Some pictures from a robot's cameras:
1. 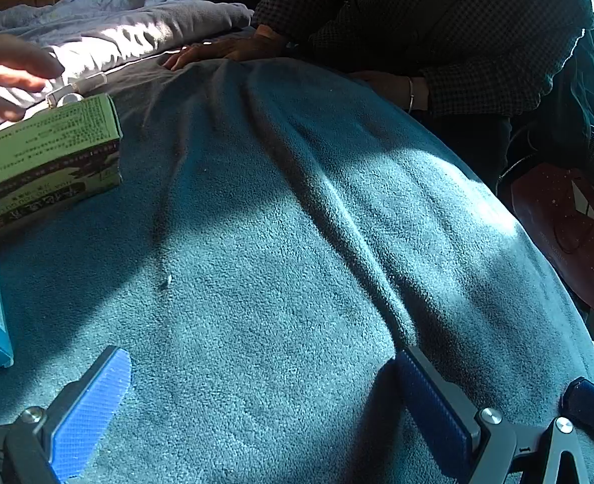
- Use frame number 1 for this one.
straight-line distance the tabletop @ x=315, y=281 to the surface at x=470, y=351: 0.08 m.
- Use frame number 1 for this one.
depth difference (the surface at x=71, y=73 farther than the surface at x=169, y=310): 0.21 m.
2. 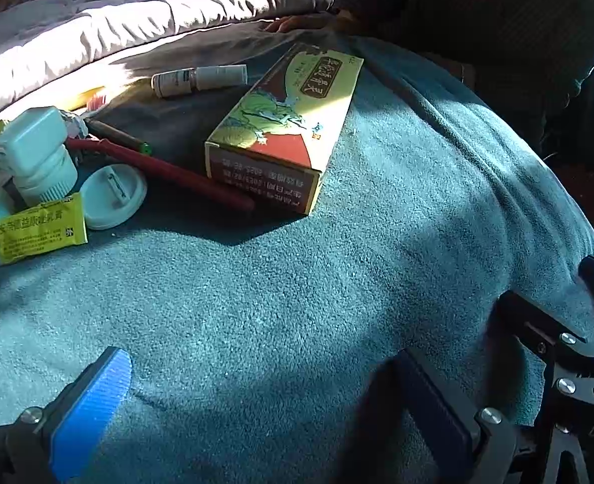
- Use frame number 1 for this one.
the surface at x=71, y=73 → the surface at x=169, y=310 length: 0.46 m.
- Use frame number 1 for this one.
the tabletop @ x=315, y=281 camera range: 0.14 m.
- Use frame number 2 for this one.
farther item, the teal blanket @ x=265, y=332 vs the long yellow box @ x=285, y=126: The long yellow box.
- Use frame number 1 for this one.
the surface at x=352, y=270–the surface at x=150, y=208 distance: 0.11 m.
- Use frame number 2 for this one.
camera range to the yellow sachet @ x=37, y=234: 0.12 m.
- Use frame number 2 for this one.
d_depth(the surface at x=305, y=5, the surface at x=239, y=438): 0.36 m.
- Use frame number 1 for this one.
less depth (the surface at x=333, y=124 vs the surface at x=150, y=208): The surface at x=150, y=208.
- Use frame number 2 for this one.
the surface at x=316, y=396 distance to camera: 0.11 m.
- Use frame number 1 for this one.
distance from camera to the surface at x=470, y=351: 0.13 m.
